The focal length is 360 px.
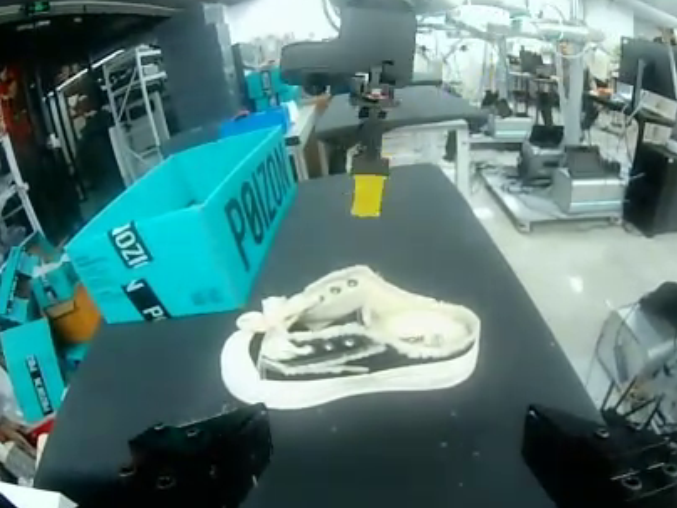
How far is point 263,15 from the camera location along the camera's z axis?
3433 millimetres

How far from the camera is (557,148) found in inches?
77.24

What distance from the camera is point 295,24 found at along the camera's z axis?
344.8cm

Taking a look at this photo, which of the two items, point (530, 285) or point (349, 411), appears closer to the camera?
point (349, 411)

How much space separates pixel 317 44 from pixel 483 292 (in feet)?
1.168

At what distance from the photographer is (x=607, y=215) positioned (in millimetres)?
1601

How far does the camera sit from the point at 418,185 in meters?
0.784

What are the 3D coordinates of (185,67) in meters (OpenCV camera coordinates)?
(-0.843, -0.985, 1.574)

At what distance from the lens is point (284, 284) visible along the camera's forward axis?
1.721ft

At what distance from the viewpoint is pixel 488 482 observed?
0.755ft

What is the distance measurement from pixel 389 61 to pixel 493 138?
9.358 ft

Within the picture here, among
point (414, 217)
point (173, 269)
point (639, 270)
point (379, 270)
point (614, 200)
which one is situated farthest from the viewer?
point (614, 200)

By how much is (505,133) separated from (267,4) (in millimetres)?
3073

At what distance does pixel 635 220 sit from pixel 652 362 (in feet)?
4.677

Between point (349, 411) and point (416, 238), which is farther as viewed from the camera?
point (416, 238)

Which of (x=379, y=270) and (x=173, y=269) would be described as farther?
(x=379, y=270)

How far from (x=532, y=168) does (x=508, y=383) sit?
6.903 feet

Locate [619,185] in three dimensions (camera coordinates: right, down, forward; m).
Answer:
(1.581, -0.439, 1.543)

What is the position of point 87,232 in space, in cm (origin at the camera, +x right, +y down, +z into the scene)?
(-43.8, -4.6, 50.2)

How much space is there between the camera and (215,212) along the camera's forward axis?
424 millimetres

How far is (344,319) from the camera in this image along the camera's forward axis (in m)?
0.333

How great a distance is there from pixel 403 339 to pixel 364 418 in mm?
86

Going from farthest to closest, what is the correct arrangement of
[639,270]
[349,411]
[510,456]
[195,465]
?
[639,270] > [349,411] > [510,456] > [195,465]
